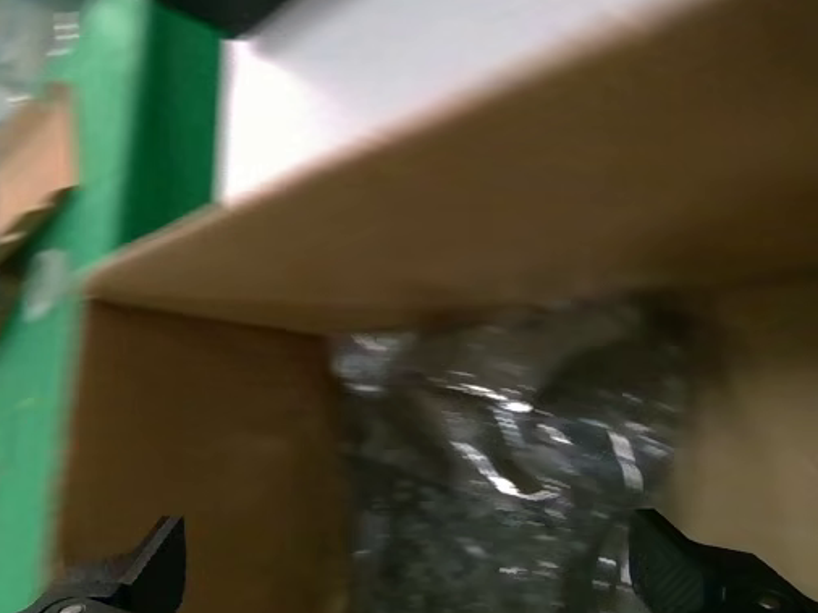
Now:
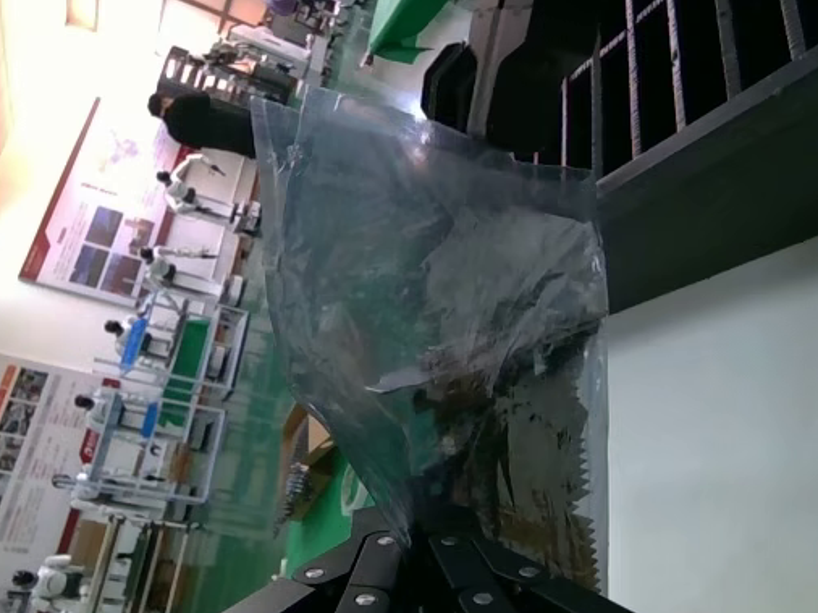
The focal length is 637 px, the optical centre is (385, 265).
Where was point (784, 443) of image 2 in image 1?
[546, 35]
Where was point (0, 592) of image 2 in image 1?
out of view
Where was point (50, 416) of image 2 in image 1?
out of view
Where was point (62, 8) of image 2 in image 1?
out of view
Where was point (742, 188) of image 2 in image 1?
out of view
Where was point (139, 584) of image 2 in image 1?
out of view
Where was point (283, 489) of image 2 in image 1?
out of view
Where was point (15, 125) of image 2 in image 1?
out of view
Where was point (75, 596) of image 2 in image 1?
out of view
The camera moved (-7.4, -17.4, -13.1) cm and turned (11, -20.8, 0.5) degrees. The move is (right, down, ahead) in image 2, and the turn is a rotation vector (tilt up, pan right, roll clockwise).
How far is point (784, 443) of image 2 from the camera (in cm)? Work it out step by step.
Same point in image 1: (546, 35)
Lens distortion: small
Without the rotation = (546, 35) rotated by (-11, 20.8, -0.5) degrees = (811, 137)
Disparity in y = 137 - 443 = -306 px
Pixels from centre = 137 - 265 = -128 px
Depth = (focal length × move down - pixels from centre × move ahead) / disparity = (637 × (-17.4) - (-128) × (-13.1)) / (-306) = (-11083.8 - 1676.8) / (-306) = -12760.6 / (-306) = 41.7 cm
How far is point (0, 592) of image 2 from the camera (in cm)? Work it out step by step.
Same point in image 1: out of view, so can't triangulate
Estimated depth ≈ 641.6 cm
